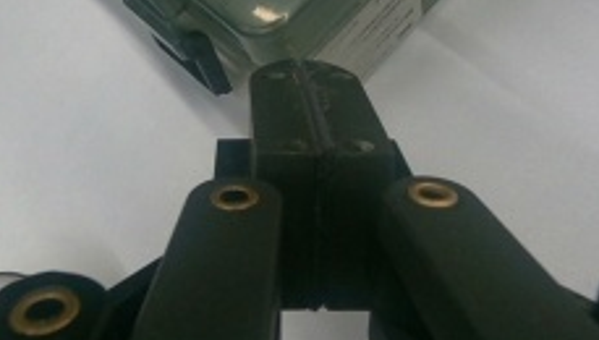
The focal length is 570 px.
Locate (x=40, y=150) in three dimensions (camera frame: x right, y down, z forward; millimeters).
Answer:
(-75, -6, 159)

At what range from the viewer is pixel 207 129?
0.147 metres

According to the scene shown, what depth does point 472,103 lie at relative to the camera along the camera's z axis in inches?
5.25

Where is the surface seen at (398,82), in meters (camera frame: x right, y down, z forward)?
(0.024, -0.022, 0.139)

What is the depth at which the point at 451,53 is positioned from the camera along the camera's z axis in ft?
0.454

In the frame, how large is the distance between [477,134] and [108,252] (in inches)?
3.68

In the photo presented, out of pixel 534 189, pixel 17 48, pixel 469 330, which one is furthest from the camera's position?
pixel 17 48

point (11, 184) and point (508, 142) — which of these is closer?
point (508, 142)

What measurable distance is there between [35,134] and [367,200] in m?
0.118

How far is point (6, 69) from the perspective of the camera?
0.565 ft

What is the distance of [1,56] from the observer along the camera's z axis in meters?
0.175

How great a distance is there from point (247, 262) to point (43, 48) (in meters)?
0.139

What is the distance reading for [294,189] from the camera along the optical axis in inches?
3.21

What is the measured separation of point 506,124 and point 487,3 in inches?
1.27

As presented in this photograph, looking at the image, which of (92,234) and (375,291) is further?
(92,234)

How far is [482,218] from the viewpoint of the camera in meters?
0.074

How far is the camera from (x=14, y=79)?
170 mm

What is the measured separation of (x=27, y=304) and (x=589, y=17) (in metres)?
0.131

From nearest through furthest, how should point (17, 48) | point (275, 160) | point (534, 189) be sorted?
point (275, 160) → point (534, 189) → point (17, 48)

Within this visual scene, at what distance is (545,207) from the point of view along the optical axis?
0.122 metres

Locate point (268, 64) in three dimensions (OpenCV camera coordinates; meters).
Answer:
(-0.005, -0.018, 0.097)

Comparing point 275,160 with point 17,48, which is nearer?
point 275,160

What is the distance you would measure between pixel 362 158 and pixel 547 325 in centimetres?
3.2
